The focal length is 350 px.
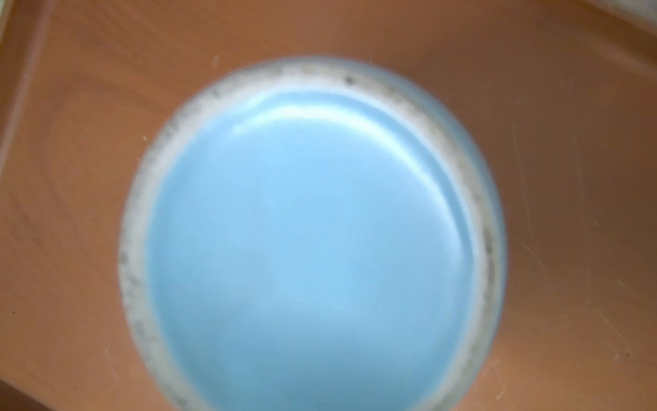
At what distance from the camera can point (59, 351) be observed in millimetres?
188

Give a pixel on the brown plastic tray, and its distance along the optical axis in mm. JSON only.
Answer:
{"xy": [634, 233], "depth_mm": 131}

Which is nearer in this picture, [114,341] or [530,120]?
[530,120]

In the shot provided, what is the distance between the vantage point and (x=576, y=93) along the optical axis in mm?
134

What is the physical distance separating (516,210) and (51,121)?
0.703 feet

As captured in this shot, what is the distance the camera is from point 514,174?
14.0 centimetres

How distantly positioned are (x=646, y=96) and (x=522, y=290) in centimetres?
8.9

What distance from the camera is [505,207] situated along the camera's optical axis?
141mm

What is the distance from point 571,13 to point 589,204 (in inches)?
2.85

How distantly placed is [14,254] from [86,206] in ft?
0.15

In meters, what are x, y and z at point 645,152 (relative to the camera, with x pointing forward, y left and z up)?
(0.129, -0.131, 0.020)

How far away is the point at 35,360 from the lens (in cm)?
19.2

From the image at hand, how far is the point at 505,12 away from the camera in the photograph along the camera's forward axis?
0.14 metres

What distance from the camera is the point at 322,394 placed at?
2.84 inches

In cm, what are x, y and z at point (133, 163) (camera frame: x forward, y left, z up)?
(17.4, 8.8, 1.7)

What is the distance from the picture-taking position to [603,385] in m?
0.14

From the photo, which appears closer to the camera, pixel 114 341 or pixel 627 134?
pixel 627 134

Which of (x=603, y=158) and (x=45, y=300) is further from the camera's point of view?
(x=45, y=300)
